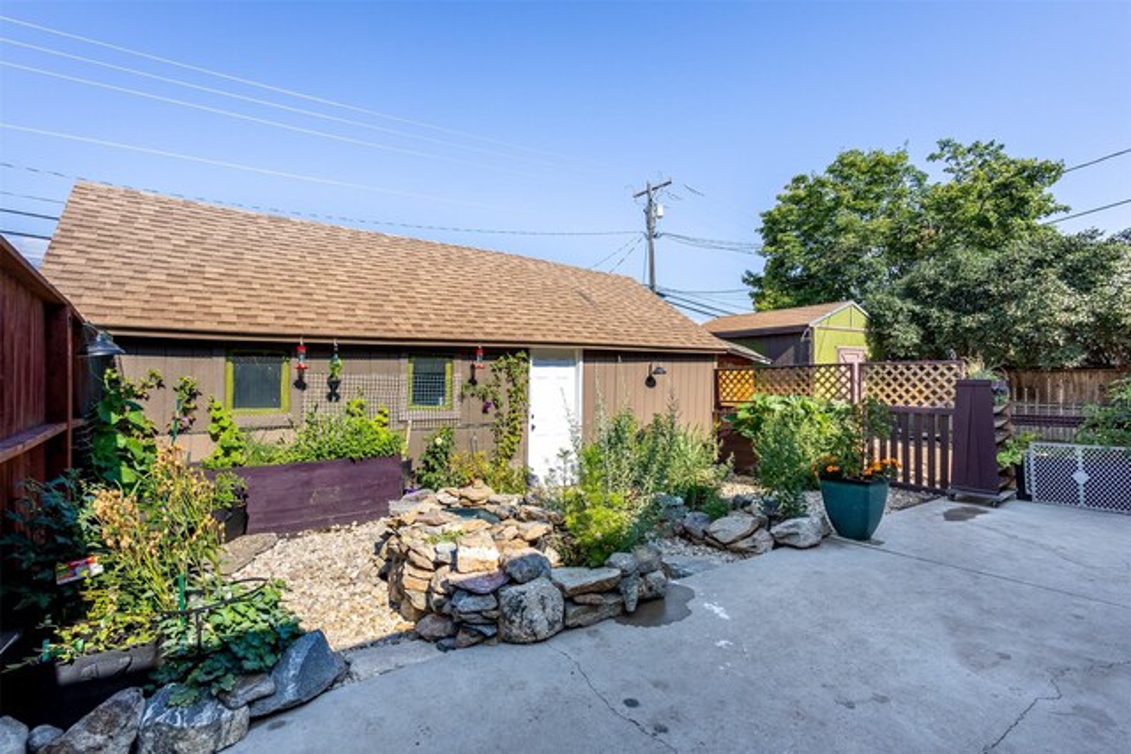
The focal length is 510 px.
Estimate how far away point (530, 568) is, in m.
3.217
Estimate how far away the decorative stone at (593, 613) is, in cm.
327.7
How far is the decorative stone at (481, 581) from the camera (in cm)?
310.8
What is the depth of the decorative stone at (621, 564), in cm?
347.2
